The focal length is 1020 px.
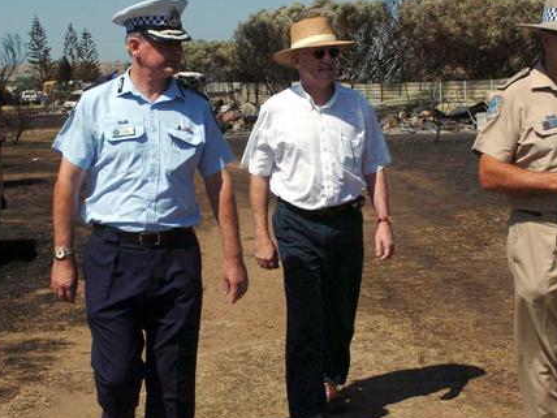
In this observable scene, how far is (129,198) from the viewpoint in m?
3.99

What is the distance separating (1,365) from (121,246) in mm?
2926

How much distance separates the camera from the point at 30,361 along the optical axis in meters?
6.60

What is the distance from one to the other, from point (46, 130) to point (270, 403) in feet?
136

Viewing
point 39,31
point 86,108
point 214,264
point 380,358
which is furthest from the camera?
point 39,31

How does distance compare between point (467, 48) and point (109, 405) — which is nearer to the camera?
point (109, 405)

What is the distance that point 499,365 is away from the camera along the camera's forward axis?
5.99 metres

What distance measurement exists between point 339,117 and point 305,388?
1305 mm

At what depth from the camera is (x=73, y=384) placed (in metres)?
5.96

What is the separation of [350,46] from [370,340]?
2.35 meters

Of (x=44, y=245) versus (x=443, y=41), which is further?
(x=443, y=41)

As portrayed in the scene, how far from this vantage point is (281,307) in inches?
314

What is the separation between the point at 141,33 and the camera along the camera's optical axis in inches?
157

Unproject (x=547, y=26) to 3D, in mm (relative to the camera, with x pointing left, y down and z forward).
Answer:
(-1072, -727, 4044)

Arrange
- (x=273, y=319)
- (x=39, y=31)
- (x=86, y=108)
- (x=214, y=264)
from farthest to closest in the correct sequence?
(x=39, y=31) > (x=214, y=264) > (x=273, y=319) > (x=86, y=108)

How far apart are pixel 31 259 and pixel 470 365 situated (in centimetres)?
620

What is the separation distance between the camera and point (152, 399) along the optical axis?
417 centimetres

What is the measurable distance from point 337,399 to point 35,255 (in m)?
6.69

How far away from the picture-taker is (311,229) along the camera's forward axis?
483cm

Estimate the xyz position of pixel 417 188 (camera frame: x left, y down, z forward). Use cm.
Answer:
(-233, -35, 1709)

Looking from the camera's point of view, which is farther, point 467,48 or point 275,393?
point 467,48

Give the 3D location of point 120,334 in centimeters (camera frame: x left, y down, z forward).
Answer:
(62, 49, 397)

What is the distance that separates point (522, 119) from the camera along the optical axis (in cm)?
415
